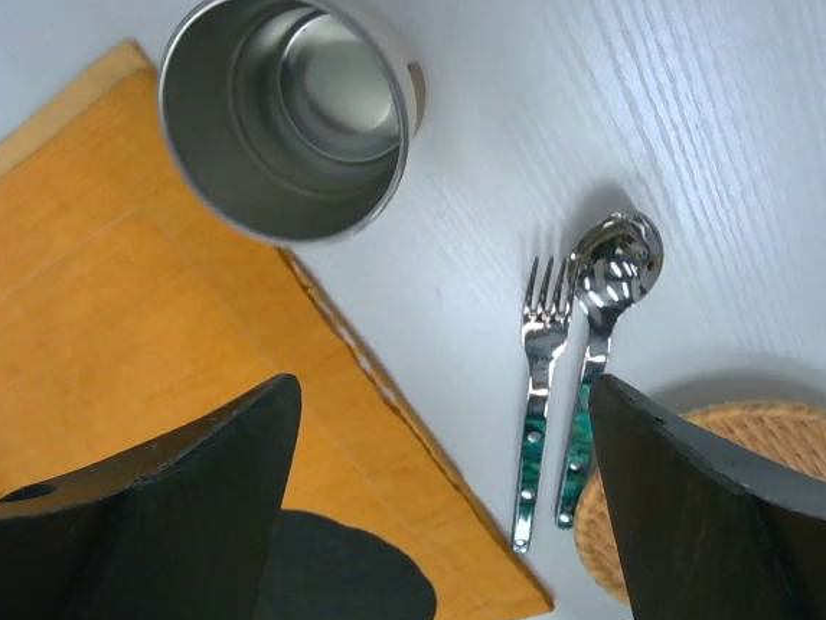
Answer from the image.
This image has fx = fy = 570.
If you slide a card upward over the picture from the bottom, which of the spoon at (x=614, y=279) or the steel cup at (x=291, y=105) disappears sooner?
[A] the steel cup
[B] the spoon
Answer: [B] the spoon
If x increases rightward in the image, is the image x of the fork at (x=532, y=388) minus the image x of the steel cup at (x=291, y=105) negative or positive?
[A] negative
[B] positive
Answer: [B] positive
After applying np.flipud to the image, which would appear lower, the steel cup at (x=291, y=105) or the spoon at (x=614, y=279)?
[A] the spoon
[B] the steel cup
Answer: [B] the steel cup
If the arm must stay on the far side of the spoon at (x=614, y=279) from the steel cup at (x=291, y=105), which side of the spoon at (x=614, y=279) should it be on, left or right?
[A] right
[B] left
Answer: [A] right
Coming at the spoon at (x=614, y=279) from the side nearest the gripper: is that from the left or right in the image?
[A] left
[B] right
Answer: [A] left
